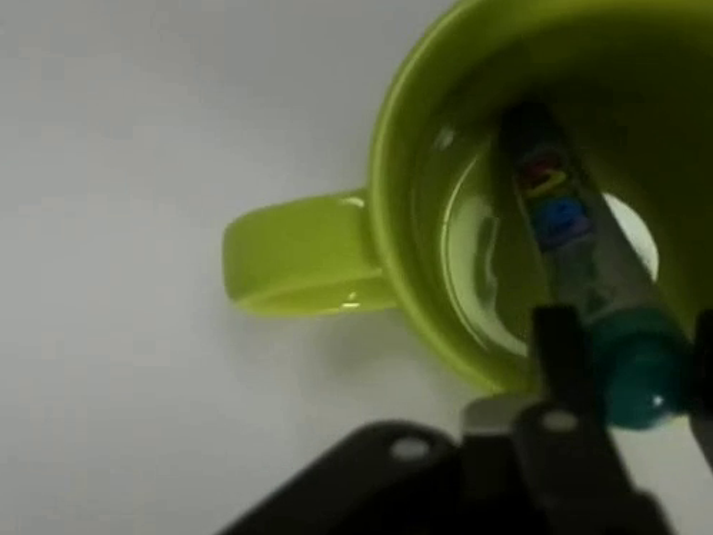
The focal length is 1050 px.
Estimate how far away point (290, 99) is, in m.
0.287
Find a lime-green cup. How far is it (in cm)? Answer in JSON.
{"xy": [677, 75], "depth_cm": 21.1}
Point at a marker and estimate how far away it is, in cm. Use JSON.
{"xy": [602, 282], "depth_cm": 17.3}
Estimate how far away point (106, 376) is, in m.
0.282
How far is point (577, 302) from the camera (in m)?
0.172
